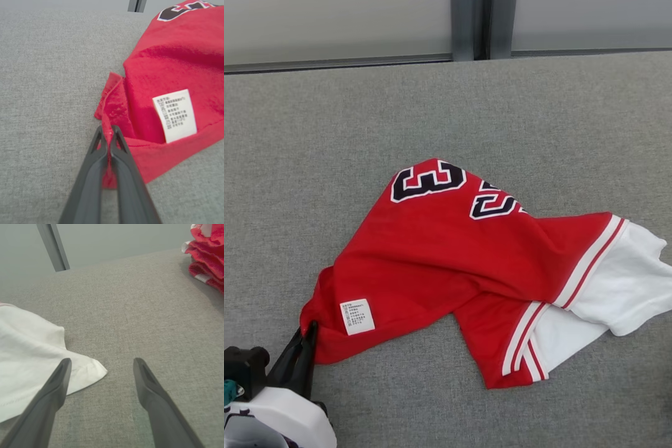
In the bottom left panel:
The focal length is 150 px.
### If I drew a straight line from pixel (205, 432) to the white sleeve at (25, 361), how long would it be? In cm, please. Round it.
The distance is about 15 cm.

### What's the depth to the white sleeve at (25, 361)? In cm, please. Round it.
The camera is 13 cm from the white sleeve at (25, 361).

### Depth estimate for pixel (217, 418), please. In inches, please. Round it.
It's roughly 4 in from the lens.

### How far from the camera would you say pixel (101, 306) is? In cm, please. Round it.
That's 21 cm.

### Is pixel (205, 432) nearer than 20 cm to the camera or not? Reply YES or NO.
YES

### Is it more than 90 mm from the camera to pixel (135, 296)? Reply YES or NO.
YES

